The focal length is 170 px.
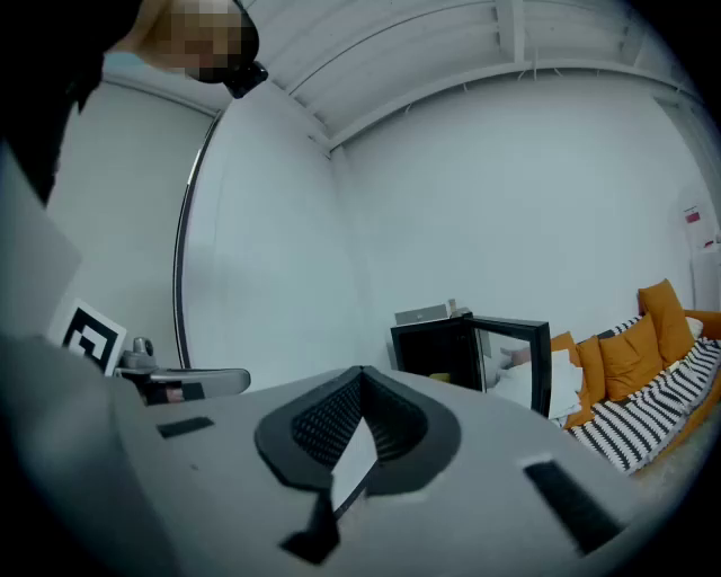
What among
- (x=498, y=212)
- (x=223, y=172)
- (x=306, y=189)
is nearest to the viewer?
(x=223, y=172)

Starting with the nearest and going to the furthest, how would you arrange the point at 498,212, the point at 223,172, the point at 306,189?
the point at 223,172 < the point at 498,212 < the point at 306,189

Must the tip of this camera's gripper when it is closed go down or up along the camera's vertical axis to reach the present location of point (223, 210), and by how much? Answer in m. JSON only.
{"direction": "up", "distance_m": 0.396}

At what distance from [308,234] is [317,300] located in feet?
1.406

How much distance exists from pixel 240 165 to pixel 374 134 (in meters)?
1.295

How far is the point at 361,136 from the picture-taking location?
1417 millimetres

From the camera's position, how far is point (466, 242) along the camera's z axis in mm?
966

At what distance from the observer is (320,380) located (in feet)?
0.282

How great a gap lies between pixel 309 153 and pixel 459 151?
1.293 metres

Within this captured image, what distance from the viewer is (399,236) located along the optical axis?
118.8 cm

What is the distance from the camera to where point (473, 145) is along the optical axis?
91.5cm

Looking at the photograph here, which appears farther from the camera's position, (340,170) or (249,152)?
(340,170)

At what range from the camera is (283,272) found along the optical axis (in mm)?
808

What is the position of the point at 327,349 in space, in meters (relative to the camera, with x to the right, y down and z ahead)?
(-0.192, 0.352, 0.891)

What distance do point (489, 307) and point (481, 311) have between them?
2.18 inches

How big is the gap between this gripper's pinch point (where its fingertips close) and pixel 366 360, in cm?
113.6

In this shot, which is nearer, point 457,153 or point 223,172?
point 223,172

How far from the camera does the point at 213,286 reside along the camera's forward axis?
0.515 metres

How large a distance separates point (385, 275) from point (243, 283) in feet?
2.936

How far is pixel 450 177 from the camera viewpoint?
39.93 inches

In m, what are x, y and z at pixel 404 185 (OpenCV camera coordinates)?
(0.330, -0.777, 1.181)

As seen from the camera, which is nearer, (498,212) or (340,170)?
(498,212)

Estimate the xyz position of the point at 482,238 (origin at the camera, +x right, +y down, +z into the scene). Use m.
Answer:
(0.755, -0.299, 0.916)

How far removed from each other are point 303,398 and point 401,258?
1173 millimetres

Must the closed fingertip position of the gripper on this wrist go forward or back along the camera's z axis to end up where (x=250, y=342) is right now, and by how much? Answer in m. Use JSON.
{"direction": "forward", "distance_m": 0.470}

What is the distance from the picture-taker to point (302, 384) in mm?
79

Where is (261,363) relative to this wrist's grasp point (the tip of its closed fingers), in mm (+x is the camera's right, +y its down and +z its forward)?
(-392, 256, 479)
